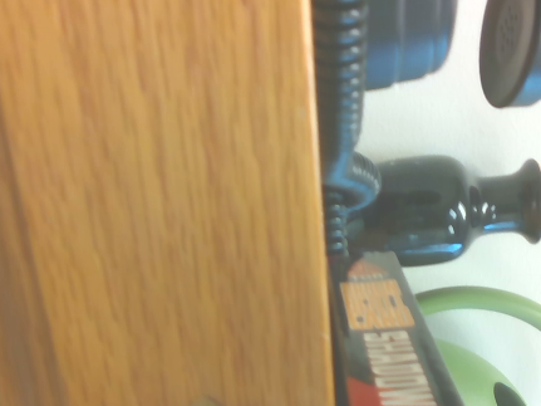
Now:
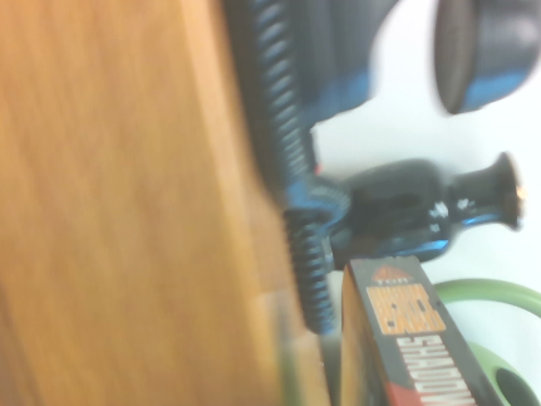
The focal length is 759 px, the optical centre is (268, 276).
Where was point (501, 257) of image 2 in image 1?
[513, 267]
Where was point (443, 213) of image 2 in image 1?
[463, 215]
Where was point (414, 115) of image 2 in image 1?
[444, 110]
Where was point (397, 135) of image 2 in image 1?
[424, 129]
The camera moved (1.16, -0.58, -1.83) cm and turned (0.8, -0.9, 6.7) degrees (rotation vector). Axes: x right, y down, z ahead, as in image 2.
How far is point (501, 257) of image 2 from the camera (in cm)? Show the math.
In image 1: (513, 267)
Lens distortion: small
With the camera's turn undone = (513, 267) rotated by (-0.8, 0.9, -6.7) degrees = (524, 248)
Shift in x = 524 - 501 = 23 px
Pixels from centre = 524 - 268 = 256 px
Depth = (focal length * move right - pixels from centre * move ahead) / shift = (759 * 1.16 - 256 * (-1.83)) / 23 = (880.44 - (-468.48)) / 23 = 1348.92 / 23 = 58.6 cm
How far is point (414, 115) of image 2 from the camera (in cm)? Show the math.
In image 1: (444, 110)
Lens distortion: small
With the camera's turn undone = (444, 110) rotated by (-0.8, 0.9, -6.7) degrees = (436, 100)
Shift in x = 436 - 414 = 22 px
Pixels from centre = 436 - 268 = 168 px
Depth = (focal length * move right - pixels from centre * move ahead) / shift = (759 * 1.16 - 168 * (-1.83)) / 22 = (880.44 - (-307.44)) / 22 = 1187.88 / 22 = 54.0 cm
